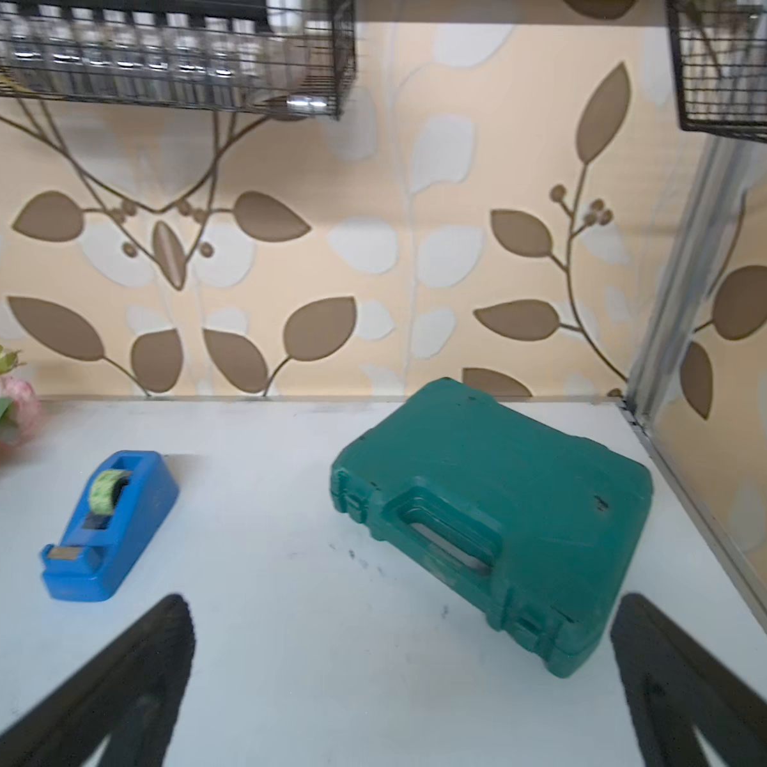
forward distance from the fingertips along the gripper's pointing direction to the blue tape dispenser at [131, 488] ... 23.5 centimeters
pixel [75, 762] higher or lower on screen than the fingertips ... lower
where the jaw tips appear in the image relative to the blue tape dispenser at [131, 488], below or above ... below
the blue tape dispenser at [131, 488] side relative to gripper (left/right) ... left
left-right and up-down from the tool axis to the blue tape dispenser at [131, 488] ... 24.1 centimeters to the left, 16.6 centimeters down
